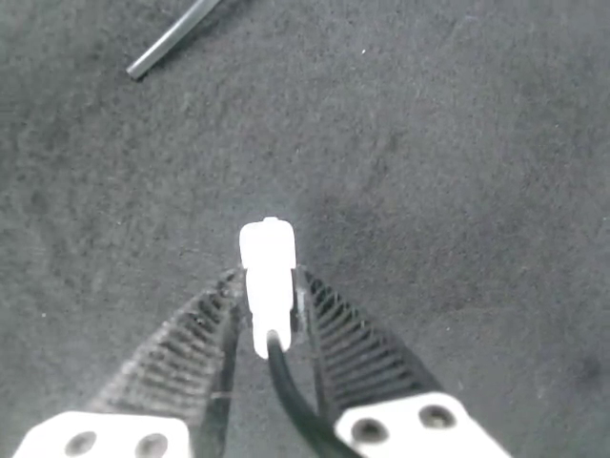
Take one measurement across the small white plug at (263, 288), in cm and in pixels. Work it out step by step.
Actual size: about 1.3 cm
Edges: (246, 290), (292, 285)
Apparent size = sqrt((292 - 246)^2 + (290 - 285)^2) = 46 px
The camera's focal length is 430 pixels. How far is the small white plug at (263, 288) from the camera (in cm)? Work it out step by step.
Distance from the camera = focal length * actual size / apparent size = 430 * 1.3 / 46 = 12.2 cm
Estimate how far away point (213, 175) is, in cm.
14.6
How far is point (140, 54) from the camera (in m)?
0.137
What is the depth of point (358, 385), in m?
0.084
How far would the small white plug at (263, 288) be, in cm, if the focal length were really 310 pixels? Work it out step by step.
Distance from the camera = focal length * actual size / apparent size = 310 * 1.3 / 46 = 8.8 cm
